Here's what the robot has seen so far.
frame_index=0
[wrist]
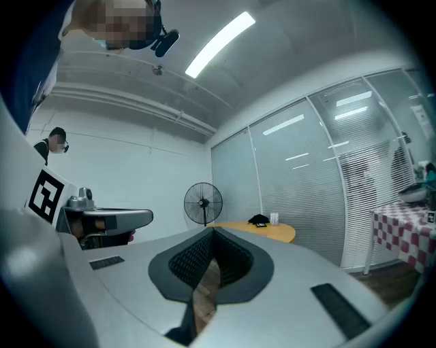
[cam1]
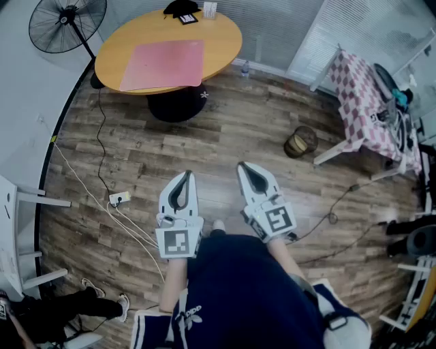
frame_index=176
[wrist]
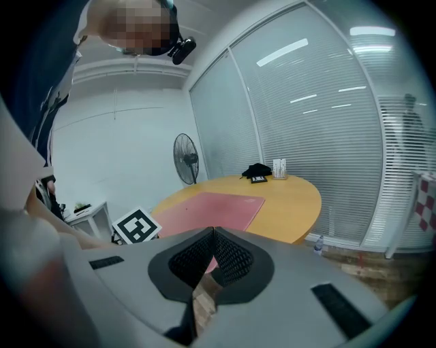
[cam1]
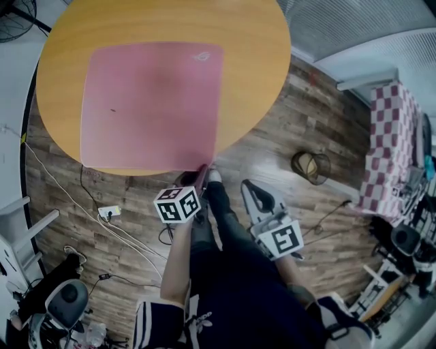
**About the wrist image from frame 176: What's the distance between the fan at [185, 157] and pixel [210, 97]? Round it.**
3 ft

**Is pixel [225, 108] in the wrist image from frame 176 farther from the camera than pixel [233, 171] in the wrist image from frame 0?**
no

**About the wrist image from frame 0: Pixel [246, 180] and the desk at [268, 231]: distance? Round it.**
3 ft

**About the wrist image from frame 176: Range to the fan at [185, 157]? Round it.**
5 ft

